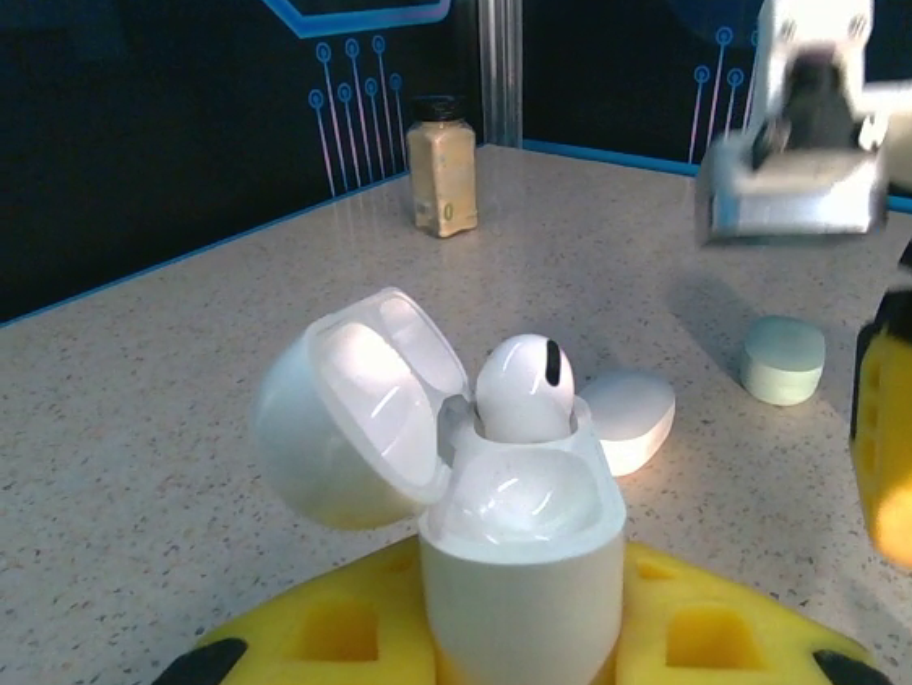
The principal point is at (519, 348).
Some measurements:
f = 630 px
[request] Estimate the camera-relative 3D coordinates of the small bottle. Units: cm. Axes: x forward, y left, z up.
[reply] (48.7, 5.9, 13.9)
